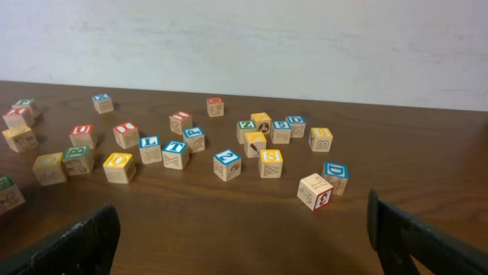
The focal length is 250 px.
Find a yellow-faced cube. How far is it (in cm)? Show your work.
Position in the image: (321, 134)
Opposite edges: (321, 127), (321, 151)
Span in the image = 151 − 127 = 24 px
Physical span ≈ 4.0 cm
Distance = focal length × physical span ÷ span in the image = 250 × 4.0 ÷ 24 = 41.7 cm
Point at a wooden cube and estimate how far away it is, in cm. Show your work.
Position in the image: (314, 194)
Opposite edges: (302, 178), (327, 203)
Span in the image = √((327 − 302)² + (203 − 178)²) = 35 px
Physical span ≈ 4.6 cm
Distance = focal length × physical span ÷ span in the image = 250 × 4.6 ÷ 35 = 32.9 cm
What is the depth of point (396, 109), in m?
0.58
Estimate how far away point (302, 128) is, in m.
0.45
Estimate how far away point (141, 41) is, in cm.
57.0
